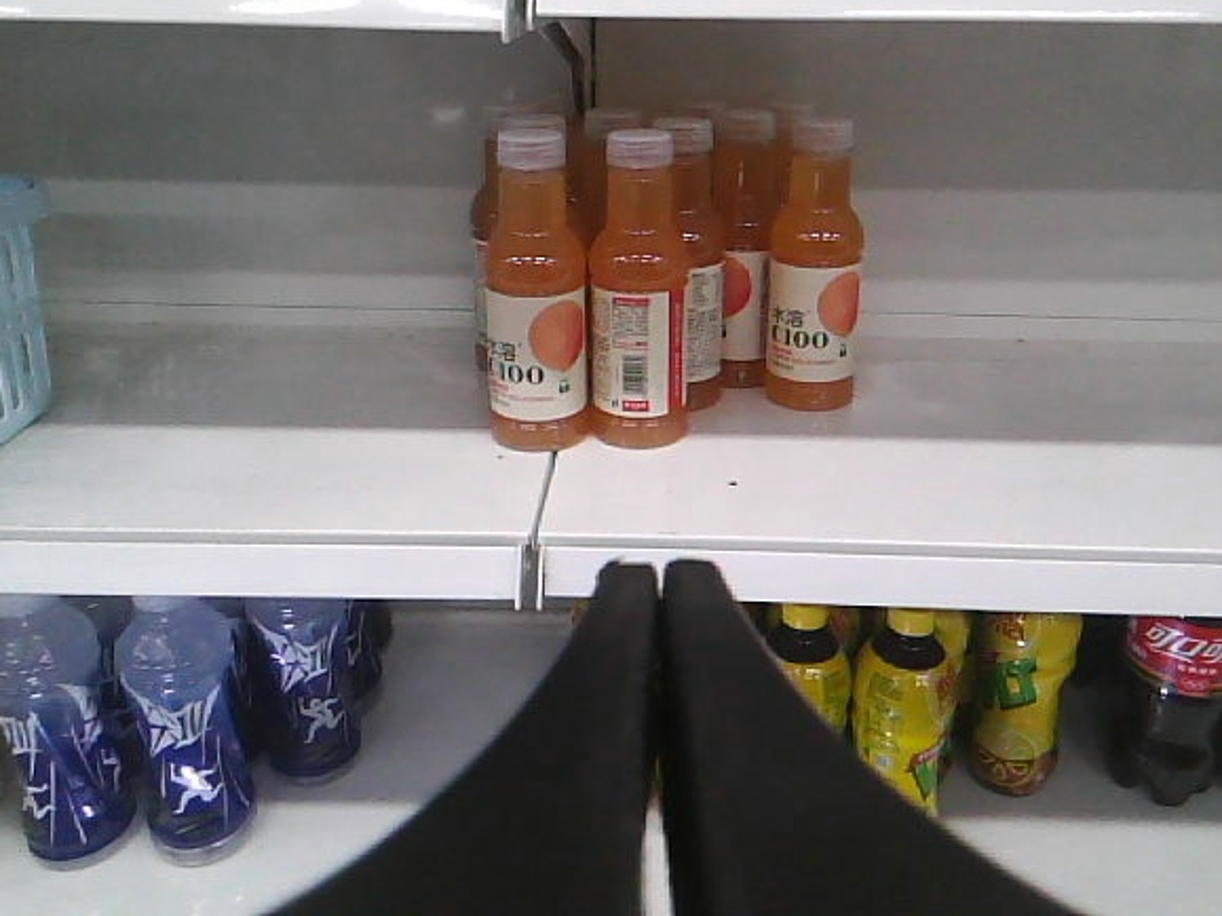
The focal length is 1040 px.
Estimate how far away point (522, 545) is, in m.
0.567
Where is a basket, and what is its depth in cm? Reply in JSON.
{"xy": [17, 387], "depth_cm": 67.0}
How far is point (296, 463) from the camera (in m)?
0.649
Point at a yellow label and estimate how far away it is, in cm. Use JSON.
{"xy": [900, 703], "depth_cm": 67.4}
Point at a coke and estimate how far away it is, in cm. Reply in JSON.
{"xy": [1187, 661], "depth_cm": 73.8}
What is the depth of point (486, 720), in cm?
87.2
